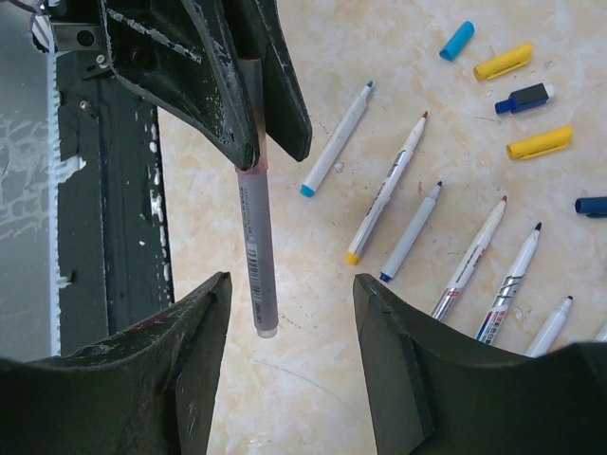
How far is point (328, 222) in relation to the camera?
0.993 feet

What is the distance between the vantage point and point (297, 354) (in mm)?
288

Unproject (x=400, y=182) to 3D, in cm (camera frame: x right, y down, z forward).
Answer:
(7.7, -3.8, 29.3)

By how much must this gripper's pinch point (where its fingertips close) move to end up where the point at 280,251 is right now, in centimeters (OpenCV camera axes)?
(-1.5, -0.3, 16.0)

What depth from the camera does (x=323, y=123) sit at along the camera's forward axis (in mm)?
321

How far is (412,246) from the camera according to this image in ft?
0.924

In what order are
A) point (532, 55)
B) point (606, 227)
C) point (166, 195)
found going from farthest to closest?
point (166, 195), point (532, 55), point (606, 227)

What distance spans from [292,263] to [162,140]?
183mm

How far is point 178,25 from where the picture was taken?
0.398 feet

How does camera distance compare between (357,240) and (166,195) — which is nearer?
(357,240)

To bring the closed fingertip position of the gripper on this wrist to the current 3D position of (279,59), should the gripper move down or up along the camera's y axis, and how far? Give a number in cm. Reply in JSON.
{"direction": "up", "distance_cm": 7.4}

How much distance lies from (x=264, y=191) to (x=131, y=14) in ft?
0.260

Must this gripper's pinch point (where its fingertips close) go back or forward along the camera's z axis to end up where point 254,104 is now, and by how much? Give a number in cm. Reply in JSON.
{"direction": "back", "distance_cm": 2.6}

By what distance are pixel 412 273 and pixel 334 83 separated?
0.580ft

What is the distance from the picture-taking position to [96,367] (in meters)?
0.050

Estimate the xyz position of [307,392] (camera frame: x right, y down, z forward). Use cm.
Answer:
(0.3, 12.3, 28.1)

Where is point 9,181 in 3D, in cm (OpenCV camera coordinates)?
(-31.8, -5.3, 39.7)

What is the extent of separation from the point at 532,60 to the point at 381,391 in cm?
29.8

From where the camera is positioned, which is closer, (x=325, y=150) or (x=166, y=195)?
(x=325, y=150)

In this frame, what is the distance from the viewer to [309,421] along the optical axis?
0.907ft

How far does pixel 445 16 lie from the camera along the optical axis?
31.1 centimetres

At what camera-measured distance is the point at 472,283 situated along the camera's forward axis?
0.871ft

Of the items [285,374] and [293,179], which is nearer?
[285,374]

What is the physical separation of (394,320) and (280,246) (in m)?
0.218

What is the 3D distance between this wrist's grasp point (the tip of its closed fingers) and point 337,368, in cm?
15.7

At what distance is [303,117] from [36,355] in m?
0.371

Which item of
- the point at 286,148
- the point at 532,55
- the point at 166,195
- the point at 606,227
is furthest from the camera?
the point at 166,195
